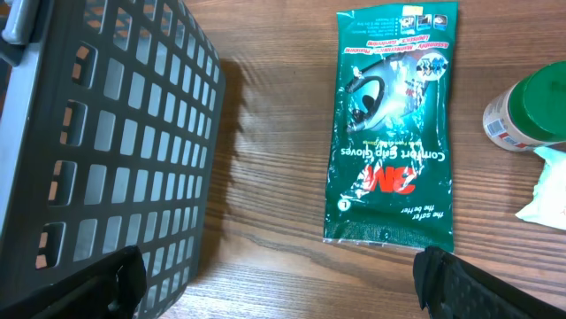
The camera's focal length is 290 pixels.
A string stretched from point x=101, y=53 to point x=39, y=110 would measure 57 millimetres.
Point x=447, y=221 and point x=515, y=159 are 103 millimetres apart.
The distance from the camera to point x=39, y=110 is 143 millimetres.
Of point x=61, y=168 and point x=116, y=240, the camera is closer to point x=61, y=168.
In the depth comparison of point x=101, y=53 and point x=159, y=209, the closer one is point x=101, y=53.
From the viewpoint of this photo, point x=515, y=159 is 315 millimetres away.
